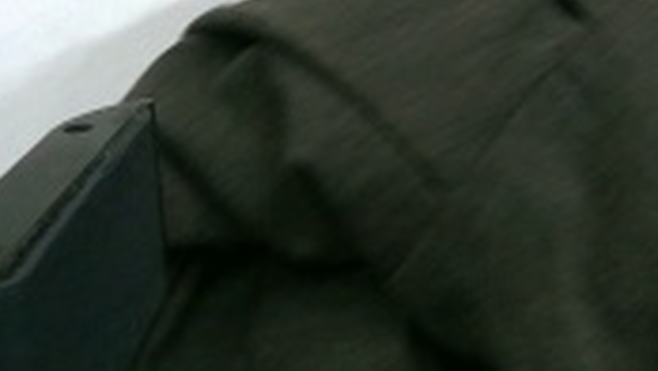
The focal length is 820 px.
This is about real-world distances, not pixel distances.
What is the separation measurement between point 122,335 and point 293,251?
6.1 centimetres

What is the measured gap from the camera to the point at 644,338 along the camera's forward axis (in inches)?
5.35

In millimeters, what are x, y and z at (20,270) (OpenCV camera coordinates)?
(-24, 6, 66)

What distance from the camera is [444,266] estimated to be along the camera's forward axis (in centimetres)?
13.6

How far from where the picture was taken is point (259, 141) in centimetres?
13.8

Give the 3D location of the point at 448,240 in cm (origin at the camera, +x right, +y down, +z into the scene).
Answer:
(2.0, 0.9, 13.6)

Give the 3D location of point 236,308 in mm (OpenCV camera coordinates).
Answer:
(-16, 21, 148)

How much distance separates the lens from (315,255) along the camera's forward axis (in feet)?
0.470

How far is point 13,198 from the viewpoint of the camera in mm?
73

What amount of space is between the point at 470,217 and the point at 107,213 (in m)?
0.072

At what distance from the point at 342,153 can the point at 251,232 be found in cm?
2.2

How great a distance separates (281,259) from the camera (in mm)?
147

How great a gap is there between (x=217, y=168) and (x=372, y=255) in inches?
1.16

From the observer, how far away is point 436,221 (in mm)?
137

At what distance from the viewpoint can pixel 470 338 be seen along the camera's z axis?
0.449ft

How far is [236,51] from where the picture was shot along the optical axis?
142 millimetres
